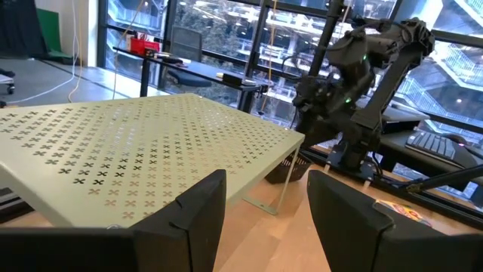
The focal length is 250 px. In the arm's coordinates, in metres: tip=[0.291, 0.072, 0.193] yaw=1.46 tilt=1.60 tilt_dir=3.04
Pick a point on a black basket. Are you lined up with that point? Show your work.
Black basket: pixel (275, 177)
Spot straight below the gripper: (236, 270)
Offset right in the picture ≈ 0.107 m
Offset up in the picture ≈ 0.385 m
Picture right, in the arm's axes = (cos(yaw), sin(yaw)) = (cos(1.46), sin(1.46)) = (0.111, 0.994)
Picture up, in the arm's axes = (-sin(yaw), cos(yaw)) = (-0.994, 0.111)
Move = offset right * picture right + offset up * picture up = 0.107 * (0.111, 0.994) + 0.385 * (-0.994, 0.111) = (-0.371, 0.149) m
New position = tip + move = (0.291, 0.072) + (-0.371, 0.149) = (-0.080, 0.221) m
Distance to move = sqrt((-0.371)^2 + 0.149^2) = 0.400 m
Lined up (within 0.02 m)? 0.400 >= 0.02, so no
